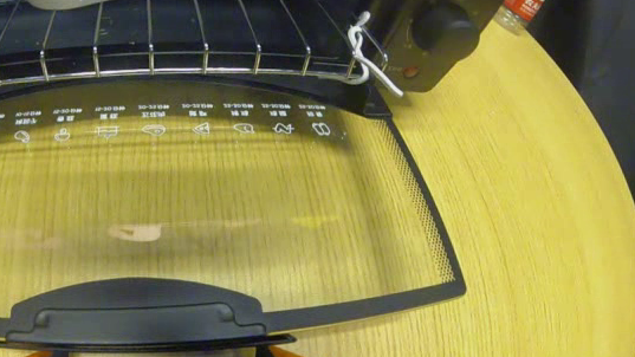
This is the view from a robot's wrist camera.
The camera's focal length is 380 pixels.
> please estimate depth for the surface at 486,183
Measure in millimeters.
about 245 millimeters
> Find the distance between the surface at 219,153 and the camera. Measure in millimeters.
about 183 millimeters
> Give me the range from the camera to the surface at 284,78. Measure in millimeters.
about 196 millimeters
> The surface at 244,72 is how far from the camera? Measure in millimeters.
about 187 millimeters
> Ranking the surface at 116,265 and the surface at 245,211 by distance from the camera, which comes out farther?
the surface at 245,211
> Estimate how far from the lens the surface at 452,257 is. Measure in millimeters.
about 198 millimeters
